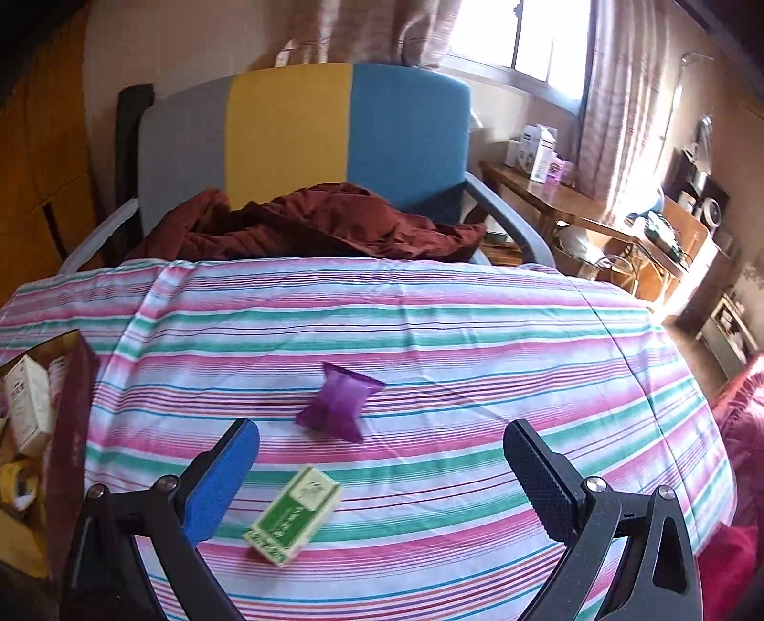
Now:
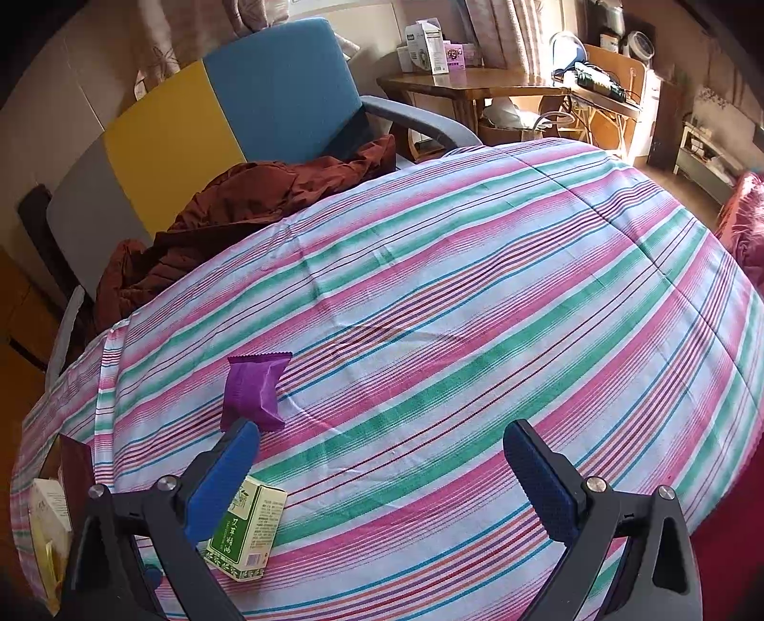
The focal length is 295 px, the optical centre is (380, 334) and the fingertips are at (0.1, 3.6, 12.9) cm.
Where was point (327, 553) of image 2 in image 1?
[366, 559]
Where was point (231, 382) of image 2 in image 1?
[331, 386]
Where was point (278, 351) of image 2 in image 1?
[368, 376]
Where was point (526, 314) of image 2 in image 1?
[559, 423]
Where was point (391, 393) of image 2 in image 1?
[454, 446]
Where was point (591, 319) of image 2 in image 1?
[600, 441]
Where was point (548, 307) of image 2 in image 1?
[575, 423]
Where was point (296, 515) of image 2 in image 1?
[345, 520]
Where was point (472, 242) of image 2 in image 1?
[536, 354]
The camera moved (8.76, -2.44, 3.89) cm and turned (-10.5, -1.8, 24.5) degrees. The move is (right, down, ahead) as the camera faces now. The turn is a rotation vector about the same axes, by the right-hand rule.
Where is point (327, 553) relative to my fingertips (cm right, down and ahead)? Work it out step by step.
In image 1: (366, 559)
Lens distortion: too large to triangulate
Depth by eye ≈ 14.7 cm
Right of the camera ≈ -3.3 cm
Down from the camera ≈ 13.9 cm
Offset = (right, down, depth) − fingertips = (-3.3, 13.9, 14.7) − (0.1, 3.6, 12.9) = (-3.4, 10.3, 1.8) cm
Would closing now pinch that exact spot? no
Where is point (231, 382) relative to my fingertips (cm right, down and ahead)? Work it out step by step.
In image 1: (331, 386)
Lens distortion: too large to triangulate
Depth by eye ≈ 19.3 cm
Right of the camera ≈ -10.8 cm
Down from the camera ≈ 3.5 cm
Offset = (right, down, depth) − fingertips = (-10.8, 3.5, 19.3) − (0.1, 3.6, 12.9) = (-10.9, -0.1, 6.4) cm
Would closing now pinch that exact spot? no
